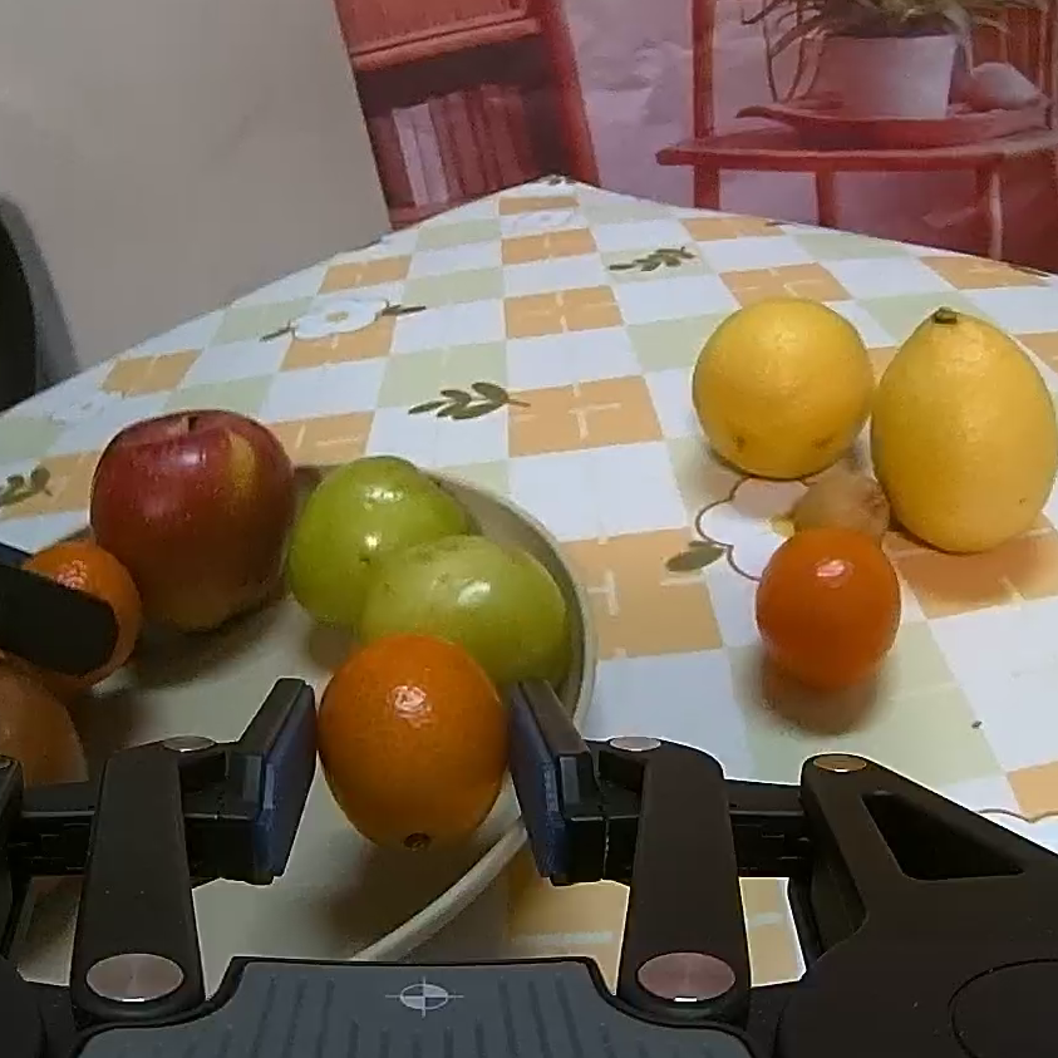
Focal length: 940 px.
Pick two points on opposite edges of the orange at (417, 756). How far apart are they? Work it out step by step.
Real span ≈ 3.3 cm
Opposite edges: (388, 636), (439, 843)
Apparent span = sqrt((439 - 388)^2 + (843 - 636)^2) = 213 px
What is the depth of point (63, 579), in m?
0.208
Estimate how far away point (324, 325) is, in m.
0.483
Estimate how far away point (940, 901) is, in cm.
6.0
